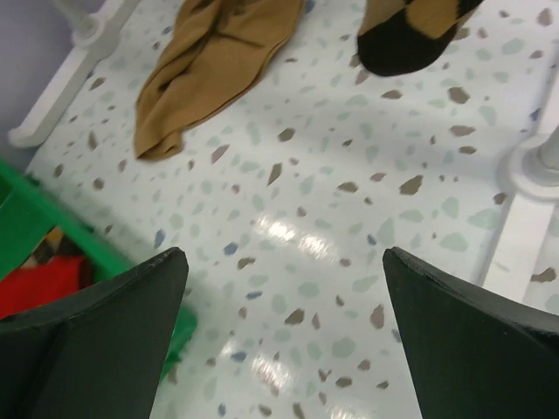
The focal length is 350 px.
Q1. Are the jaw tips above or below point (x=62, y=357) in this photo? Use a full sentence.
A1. In the photo, the jaw tips are above point (x=62, y=357).

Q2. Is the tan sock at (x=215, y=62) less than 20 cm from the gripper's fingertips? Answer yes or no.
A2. no

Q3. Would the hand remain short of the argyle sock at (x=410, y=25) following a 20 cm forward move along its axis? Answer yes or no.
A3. no

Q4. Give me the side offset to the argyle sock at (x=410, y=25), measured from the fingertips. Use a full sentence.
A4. The lateral move that lines the hand up with the argyle sock at (x=410, y=25) is 8.0 cm right.

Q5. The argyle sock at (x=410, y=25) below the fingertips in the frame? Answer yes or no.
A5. No.

